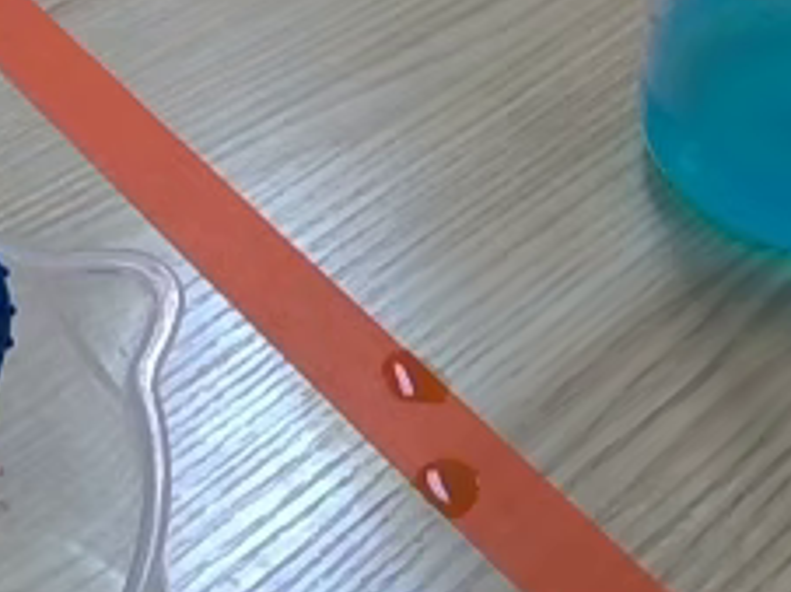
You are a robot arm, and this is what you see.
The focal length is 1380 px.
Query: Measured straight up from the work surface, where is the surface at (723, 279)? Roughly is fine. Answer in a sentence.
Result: Its height is 0 cm.
